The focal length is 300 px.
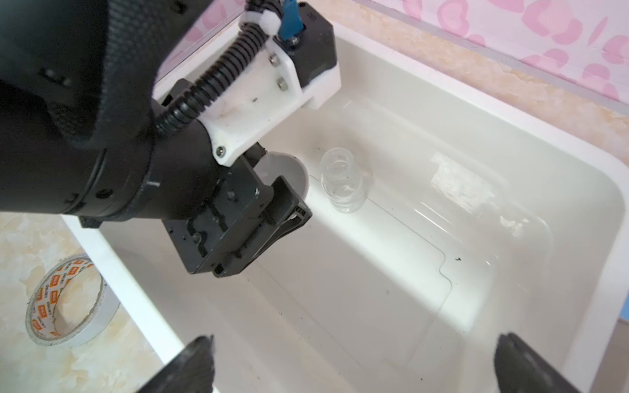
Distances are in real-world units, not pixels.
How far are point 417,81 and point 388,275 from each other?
0.193 m

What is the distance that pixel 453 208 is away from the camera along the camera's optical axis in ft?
0.958

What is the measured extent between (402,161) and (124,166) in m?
0.238

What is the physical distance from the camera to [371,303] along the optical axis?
315mm

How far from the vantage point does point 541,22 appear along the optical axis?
362 mm

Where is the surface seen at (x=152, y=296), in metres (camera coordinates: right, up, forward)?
(-0.092, -0.054, 0.192)

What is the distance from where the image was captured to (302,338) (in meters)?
0.319

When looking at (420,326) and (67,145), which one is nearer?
(67,145)

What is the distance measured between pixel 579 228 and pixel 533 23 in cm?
33.8

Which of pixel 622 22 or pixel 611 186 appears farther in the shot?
pixel 622 22

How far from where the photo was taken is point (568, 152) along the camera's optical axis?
6.39 inches

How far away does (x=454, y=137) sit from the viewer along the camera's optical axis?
224mm

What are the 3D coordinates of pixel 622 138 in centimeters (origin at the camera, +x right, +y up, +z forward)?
(38.0, 6.7, 32.0)

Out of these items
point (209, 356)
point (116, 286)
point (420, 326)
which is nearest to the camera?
point (209, 356)

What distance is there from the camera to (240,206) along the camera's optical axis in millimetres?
169

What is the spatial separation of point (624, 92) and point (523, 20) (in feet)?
0.529

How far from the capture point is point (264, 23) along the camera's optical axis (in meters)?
0.134

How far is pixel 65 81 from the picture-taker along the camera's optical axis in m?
0.094

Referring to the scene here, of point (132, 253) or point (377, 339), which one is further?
point (377, 339)

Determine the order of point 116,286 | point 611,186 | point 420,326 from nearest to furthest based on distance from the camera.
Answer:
point 611,186 < point 116,286 < point 420,326

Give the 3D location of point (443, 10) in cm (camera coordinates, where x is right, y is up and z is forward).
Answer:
(21.0, 28.4, 45.3)

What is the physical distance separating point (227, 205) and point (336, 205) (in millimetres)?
203

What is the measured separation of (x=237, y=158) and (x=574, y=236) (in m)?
0.220
